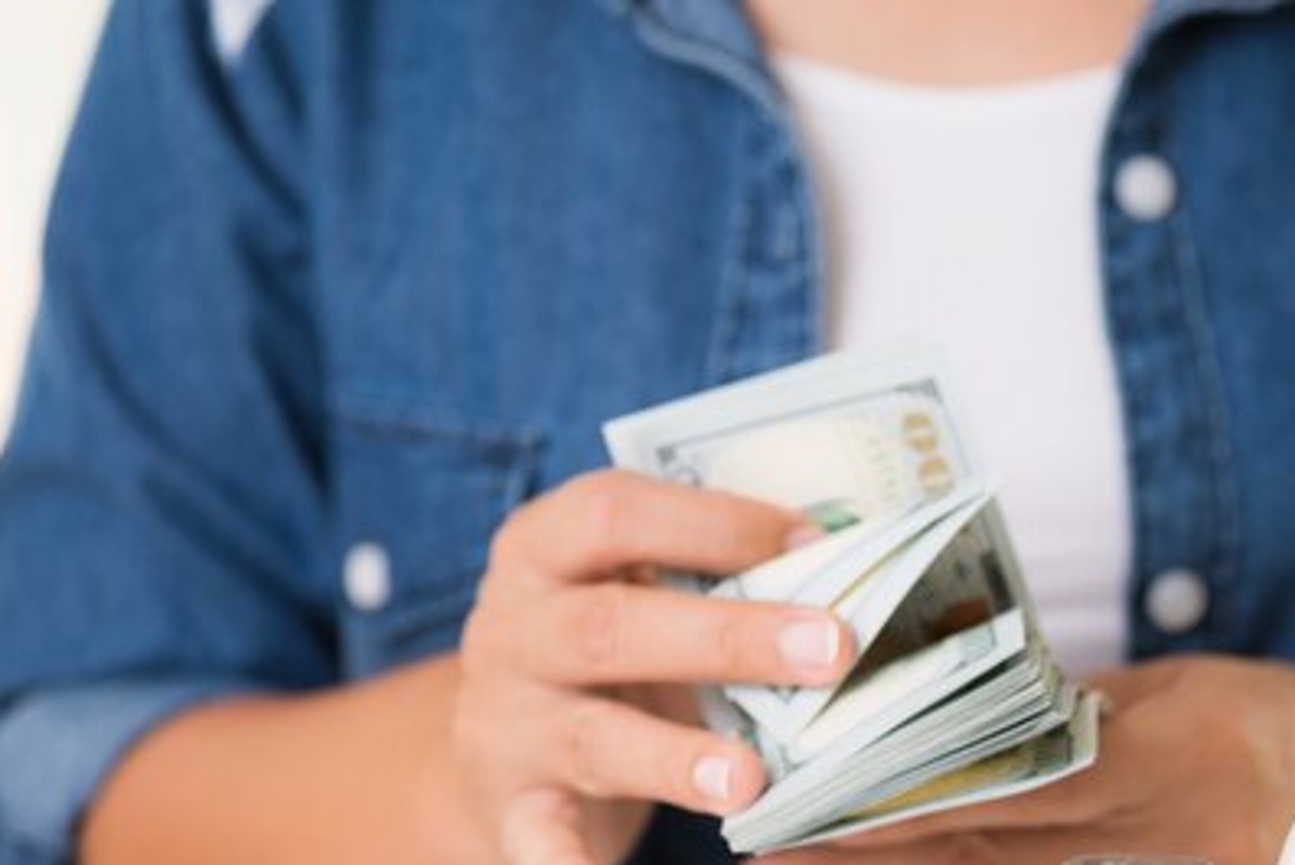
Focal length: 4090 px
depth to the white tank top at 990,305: 48 in
